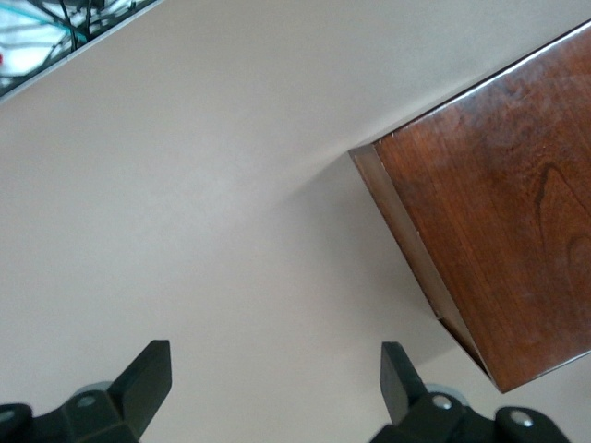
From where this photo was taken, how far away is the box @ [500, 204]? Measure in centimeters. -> 39.5
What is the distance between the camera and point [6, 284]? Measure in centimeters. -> 64.3
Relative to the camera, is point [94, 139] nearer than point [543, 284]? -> no
